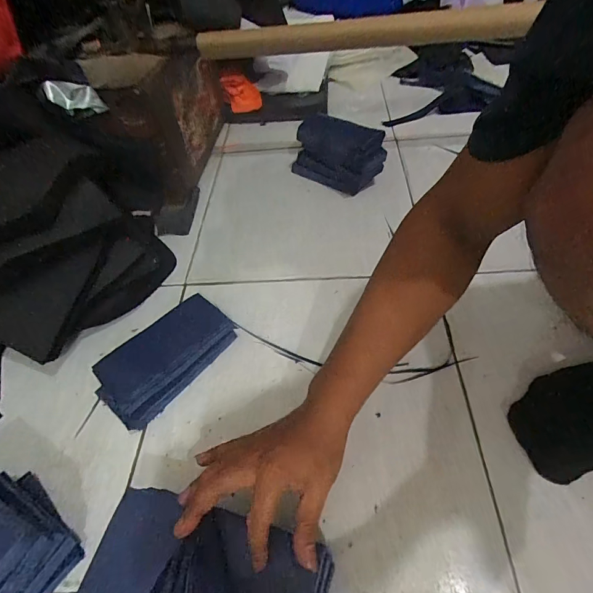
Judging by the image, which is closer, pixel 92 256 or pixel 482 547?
pixel 482 547

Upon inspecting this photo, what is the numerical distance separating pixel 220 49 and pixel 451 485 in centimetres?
73.4

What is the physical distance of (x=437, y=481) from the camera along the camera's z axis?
39.6cm

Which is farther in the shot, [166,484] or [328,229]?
[328,229]

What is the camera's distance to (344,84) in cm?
102.6

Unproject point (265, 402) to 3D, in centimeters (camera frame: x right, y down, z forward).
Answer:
(-4.0, 13.6, 46.6)

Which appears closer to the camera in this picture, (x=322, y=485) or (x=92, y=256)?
(x=322, y=485)

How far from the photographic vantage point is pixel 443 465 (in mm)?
407

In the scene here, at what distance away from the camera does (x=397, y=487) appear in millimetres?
392

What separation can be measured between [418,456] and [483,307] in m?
0.234

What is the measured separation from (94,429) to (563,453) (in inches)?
21.56

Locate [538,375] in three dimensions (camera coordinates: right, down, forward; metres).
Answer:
(0.303, 0.099, 0.453)

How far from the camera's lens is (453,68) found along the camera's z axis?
37.03 inches

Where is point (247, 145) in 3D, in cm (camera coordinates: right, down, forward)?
(-11.8, -36.2, 87.0)

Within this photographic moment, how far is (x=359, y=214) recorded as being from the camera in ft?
2.380

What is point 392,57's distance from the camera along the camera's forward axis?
1019 millimetres

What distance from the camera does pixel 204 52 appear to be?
0.645 meters

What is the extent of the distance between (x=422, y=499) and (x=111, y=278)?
1.632 ft

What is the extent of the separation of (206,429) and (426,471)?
0.262 m

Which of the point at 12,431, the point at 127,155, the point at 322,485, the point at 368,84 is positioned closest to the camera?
the point at 322,485

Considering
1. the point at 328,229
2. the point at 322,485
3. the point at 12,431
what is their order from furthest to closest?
the point at 328,229 → the point at 12,431 → the point at 322,485

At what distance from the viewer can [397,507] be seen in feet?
1.248

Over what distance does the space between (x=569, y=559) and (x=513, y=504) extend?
5.7 cm
